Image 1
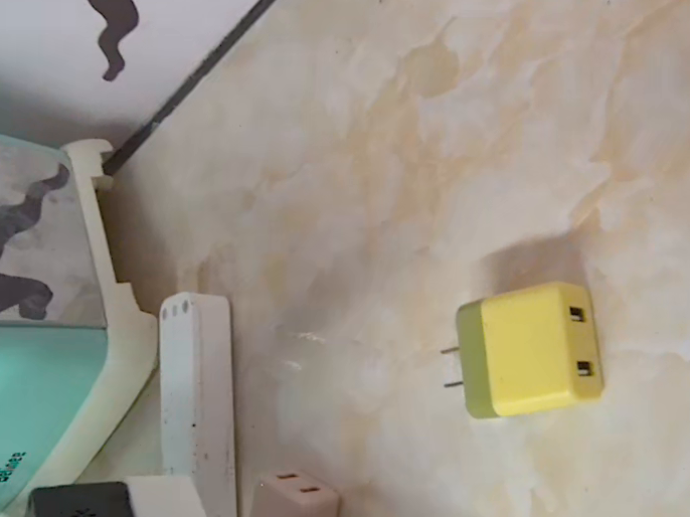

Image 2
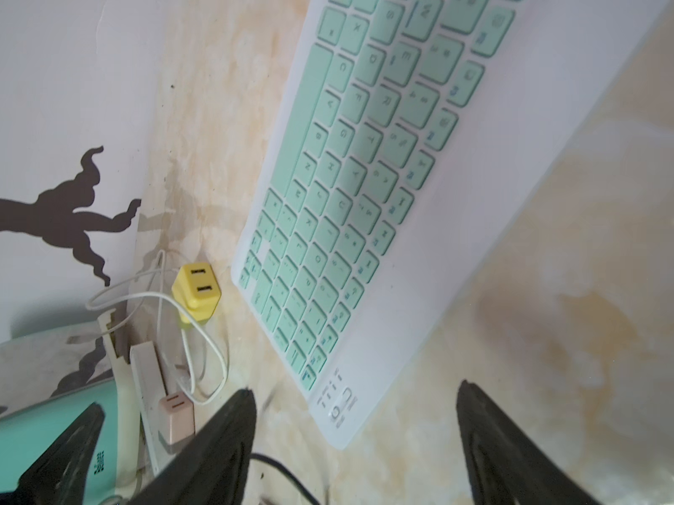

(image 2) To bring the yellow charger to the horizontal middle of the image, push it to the right.
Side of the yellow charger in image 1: right.
